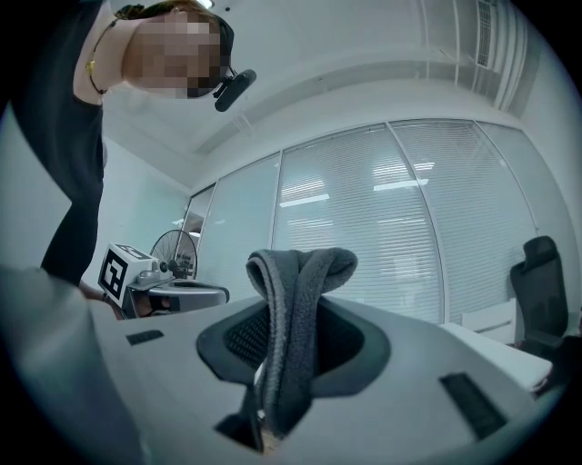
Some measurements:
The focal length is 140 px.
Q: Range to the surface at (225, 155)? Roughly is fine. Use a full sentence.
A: The surface at (225, 155) sits 192cm from the camera.
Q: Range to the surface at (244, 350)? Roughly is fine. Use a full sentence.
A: The surface at (244, 350) sits 6cm from the camera.
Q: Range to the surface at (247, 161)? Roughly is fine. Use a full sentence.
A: The surface at (247, 161) sits 152cm from the camera.
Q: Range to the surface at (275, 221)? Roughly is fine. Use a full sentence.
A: The surface at (275, 221) sits 104cm from the camera.
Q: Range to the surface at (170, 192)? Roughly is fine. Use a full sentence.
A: The surface at (170, 192) sits 183cm from the camera.
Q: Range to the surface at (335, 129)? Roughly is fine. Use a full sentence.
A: The surface at (335, 129) sits 109cm from the camera.
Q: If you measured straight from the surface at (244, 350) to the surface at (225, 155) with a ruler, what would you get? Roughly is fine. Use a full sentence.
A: distance from the surface at (244, 350) to the surface at (225, 155) is roughly 250cm
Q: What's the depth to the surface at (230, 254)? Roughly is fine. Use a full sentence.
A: Relative to the camera, the surface at (230, 254) sits at a depth of 115cm.
